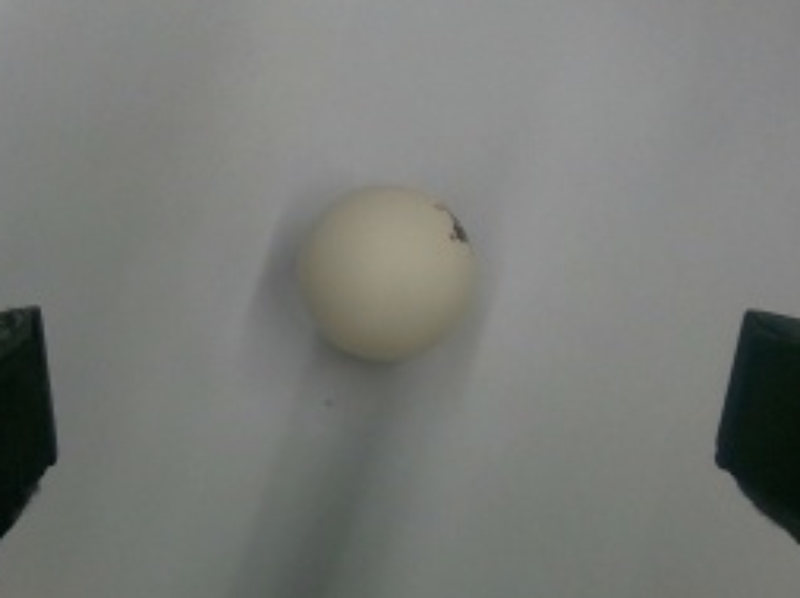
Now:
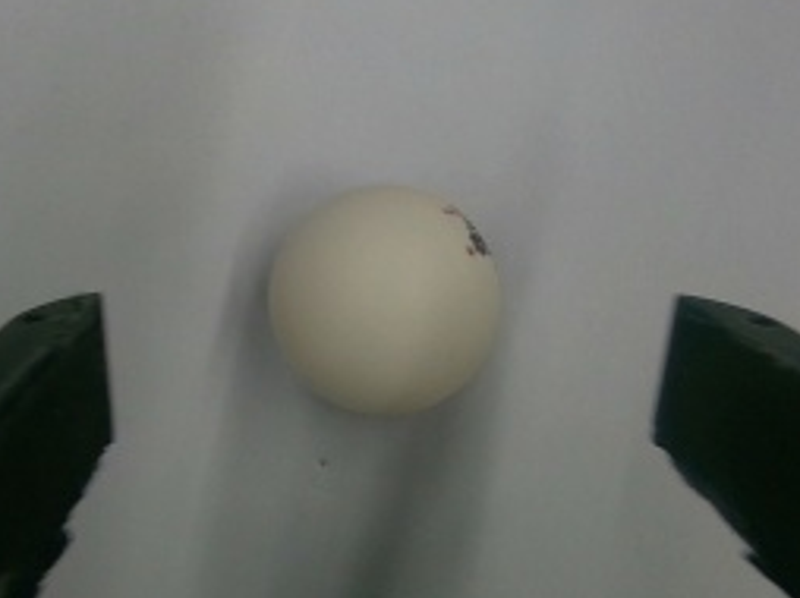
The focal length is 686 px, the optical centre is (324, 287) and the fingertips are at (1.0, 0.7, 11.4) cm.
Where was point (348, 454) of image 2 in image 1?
[351, 396]
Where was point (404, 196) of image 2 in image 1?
[401, 195]
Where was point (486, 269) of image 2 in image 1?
[464, 254]
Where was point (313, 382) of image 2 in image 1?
[325, 332]
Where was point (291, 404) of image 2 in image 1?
[307, 358]
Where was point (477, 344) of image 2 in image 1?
[451, 319]
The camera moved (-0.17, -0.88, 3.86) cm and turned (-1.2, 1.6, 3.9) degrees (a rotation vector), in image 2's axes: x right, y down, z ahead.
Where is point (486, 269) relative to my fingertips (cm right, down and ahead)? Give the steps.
Match in image 1: (464, 254)
Lens distortion: small
With the camera's turn undone = (464, 254) rotated by (1.2, -1.6, -3.9) degrees = (441, 231)
Parallax in x = 441 - 486 = -45 px
Pixels from centre = 441 - 324 = 117 px
Depth = (focal length * move right - pixels from centre * move ahead) / parallax = (686 * (-0.17) - 117 * 3.86) / (-45) = (-116.62 - 451.62) / (-45) = -568.24 / (-45) = 12.6 cm
Right of the camera = (x - centre x) * depth / focal length = (486 - 324) * 12.6 / 686 = 3.0 cm
Down from the camera = (y - centre y) * depth / focal length = (269 - 287) * 12.6 / 686 = -0.3 cm
Offset = (right, down, depth) - fingertips = (3.0, -0.3, 12.6) - (1.0, 0.7, 11.4) = (2.0, -1.0, 1.2) cm
Between the fingers? no
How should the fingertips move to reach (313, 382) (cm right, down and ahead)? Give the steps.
Match in image 1: (325, 332)
Lens distortion: small
With the camera's turn undone = (325, 332) rotated by (1.2, -1.6, -3.9) degrees = (308, 318)
Parallax in y = 318 - 382 = -64 px
Pixels from centre = 318 - 287 = 31 px
Depth = (focal length * move down - pixels from centre * move ahead) / parallax = (686 * (-0.88) - 31 * 3.86) / (-64) = (-603.68 - 119.66) / (-64) = -723.34 / (-64) = 11.3 cm
Right of the camera = (x - centre x) * depth / focal length = (313 - 324) * 11.3 / 686 = -0.2 cm
Down from the camera = (y - centre y) * depth / focal length = (382 - 287) * 11.3 / 686 = 1.6 cm
Offset = (right, down, depth) - fingertips = (-0.2, 1.6, 11.3) - (1.0, 0.7, 11.4) = (-1.2, 0.9, -0.1) cm
Between the fingers? yes
